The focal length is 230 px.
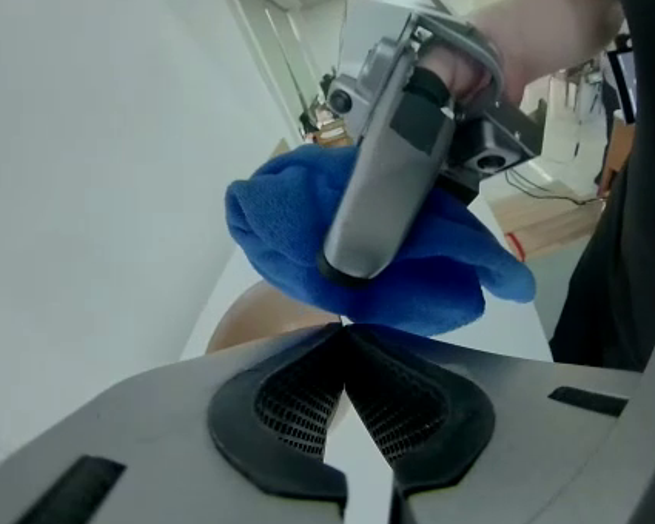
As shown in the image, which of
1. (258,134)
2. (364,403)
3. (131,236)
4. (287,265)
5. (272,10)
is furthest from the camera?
(272,10)

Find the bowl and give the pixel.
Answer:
[251, 315]

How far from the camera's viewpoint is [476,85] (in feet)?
0.336

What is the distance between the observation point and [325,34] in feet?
10.694

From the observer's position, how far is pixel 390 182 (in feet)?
0.310

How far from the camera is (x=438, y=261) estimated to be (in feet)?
0.378

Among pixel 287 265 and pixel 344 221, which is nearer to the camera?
pixel 344 221

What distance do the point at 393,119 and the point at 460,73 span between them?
6.8 cm

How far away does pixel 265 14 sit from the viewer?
6.488 feet

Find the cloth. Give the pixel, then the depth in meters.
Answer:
[285, 230], 0.109 meters

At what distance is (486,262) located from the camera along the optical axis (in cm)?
10.9

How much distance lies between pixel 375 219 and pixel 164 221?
2.090 feet

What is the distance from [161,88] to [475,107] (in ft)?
2.802

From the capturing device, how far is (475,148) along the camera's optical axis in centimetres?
12.1

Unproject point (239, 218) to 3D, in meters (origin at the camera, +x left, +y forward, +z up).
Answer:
(0.046, 0.116, 0.022)

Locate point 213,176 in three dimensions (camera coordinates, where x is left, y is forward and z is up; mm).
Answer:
(408, 740, 288)

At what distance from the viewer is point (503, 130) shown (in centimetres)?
10.8

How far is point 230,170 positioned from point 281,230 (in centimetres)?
87.9

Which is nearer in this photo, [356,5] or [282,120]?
[356,5]
